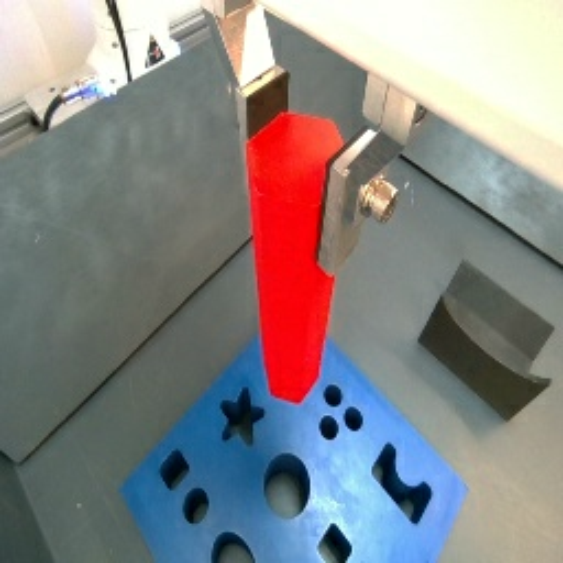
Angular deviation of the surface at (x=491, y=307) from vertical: 26°
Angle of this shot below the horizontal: 52°
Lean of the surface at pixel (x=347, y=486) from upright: 90°
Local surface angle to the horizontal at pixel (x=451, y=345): 90°
